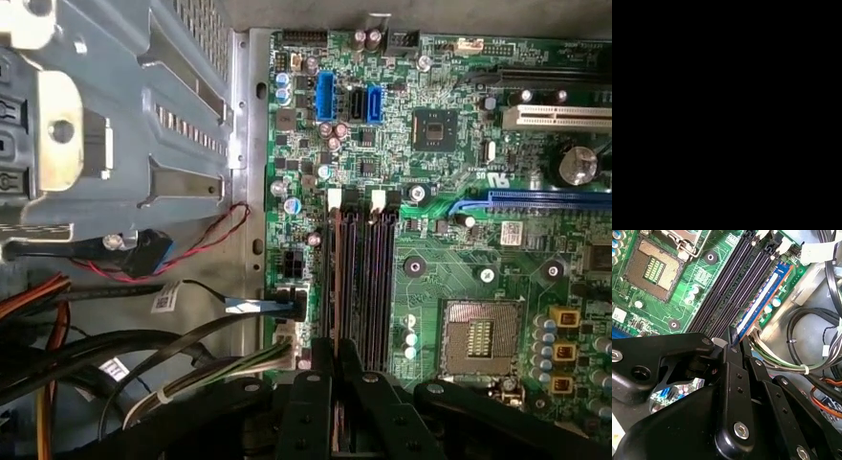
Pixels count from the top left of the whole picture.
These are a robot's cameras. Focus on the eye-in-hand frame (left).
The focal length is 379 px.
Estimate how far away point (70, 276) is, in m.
0.210
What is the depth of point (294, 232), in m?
0.200
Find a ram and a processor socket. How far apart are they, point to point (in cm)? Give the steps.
Ram: at (334, 288), depth ≈ 19.5 cm
Processor socket: at (477, 336), depth ≈ 20.5 cm
Difference across the image ≈ 8.3 cm
Depth difference = 20.5 - 19.5 = 1.0 cm
Total distance = √(difference across the image² + depth difference²) = √(8.3² + 1.0²) = 8.4 cm
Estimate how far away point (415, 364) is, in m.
0.207
